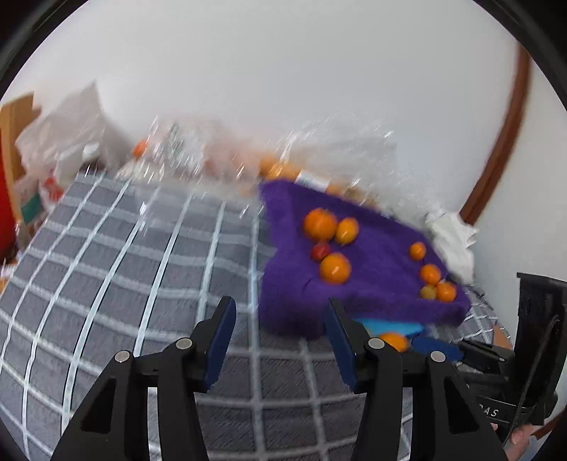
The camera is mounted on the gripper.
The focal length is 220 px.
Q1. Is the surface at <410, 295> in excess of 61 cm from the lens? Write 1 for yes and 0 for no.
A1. 0

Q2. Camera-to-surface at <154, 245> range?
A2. 18.3 cm.

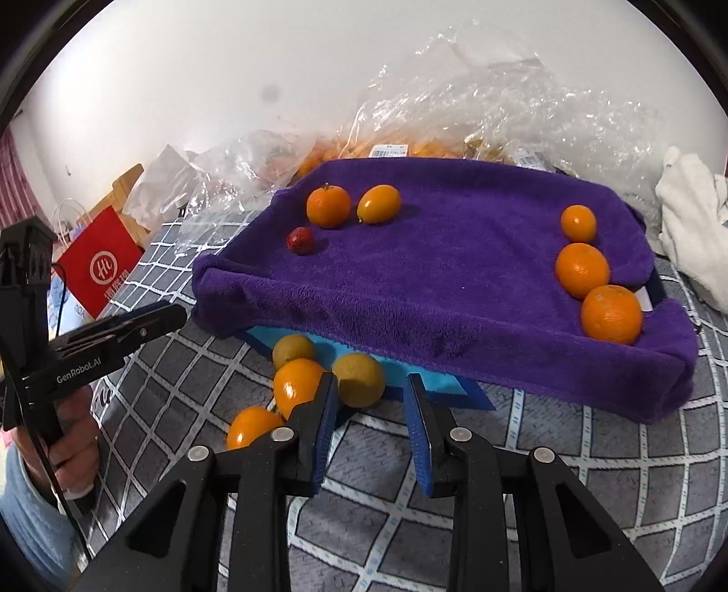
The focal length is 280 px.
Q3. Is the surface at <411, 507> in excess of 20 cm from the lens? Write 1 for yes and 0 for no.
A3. 0

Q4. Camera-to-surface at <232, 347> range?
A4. 18.1 cm.

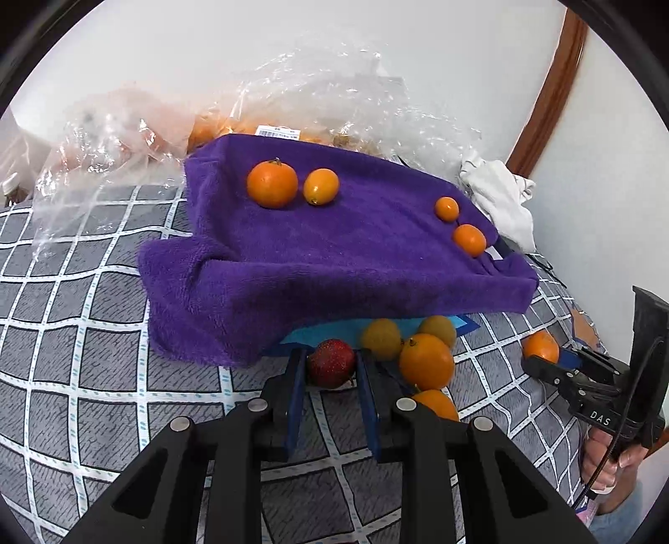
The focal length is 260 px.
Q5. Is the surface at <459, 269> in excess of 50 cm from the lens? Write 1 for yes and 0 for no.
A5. 0

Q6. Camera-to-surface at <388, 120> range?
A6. 34.6 cm.

